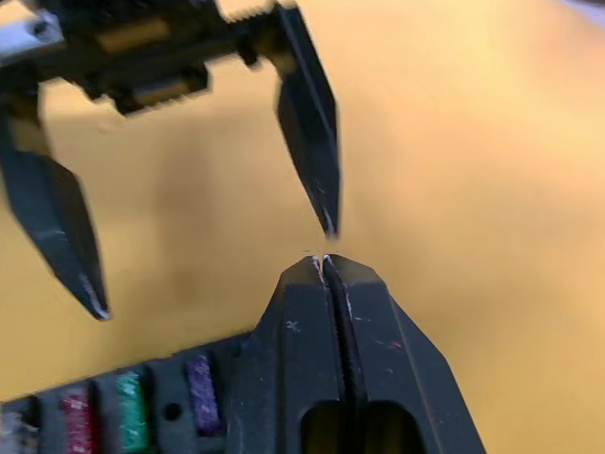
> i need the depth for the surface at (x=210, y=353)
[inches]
5.0 in.
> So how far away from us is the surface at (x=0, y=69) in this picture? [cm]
12.8 cm.
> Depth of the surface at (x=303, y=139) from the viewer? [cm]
14.0 cm.
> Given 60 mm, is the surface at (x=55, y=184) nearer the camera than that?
No.
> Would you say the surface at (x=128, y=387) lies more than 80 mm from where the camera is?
Yes.
